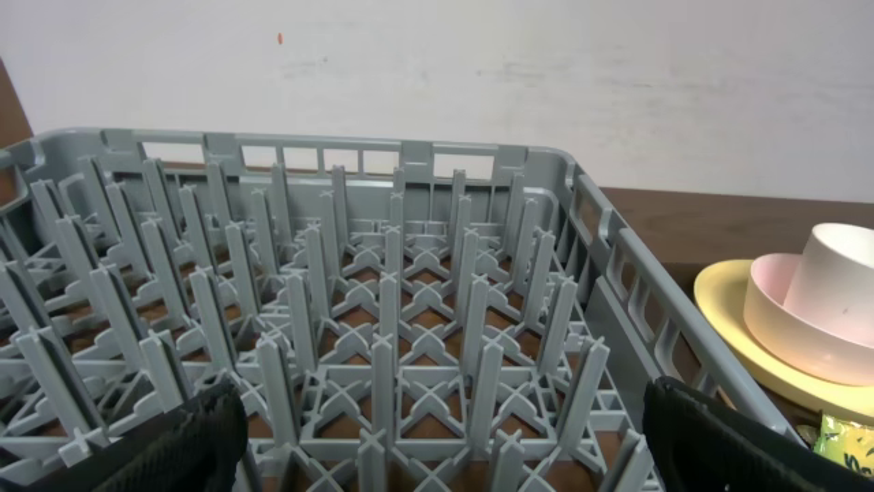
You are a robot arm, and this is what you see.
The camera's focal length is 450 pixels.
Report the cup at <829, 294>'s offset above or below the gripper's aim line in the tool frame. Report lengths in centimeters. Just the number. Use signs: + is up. -9.3
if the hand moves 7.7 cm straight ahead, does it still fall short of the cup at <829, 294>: yep
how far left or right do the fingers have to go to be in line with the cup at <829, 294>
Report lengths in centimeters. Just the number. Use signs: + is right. +27.4
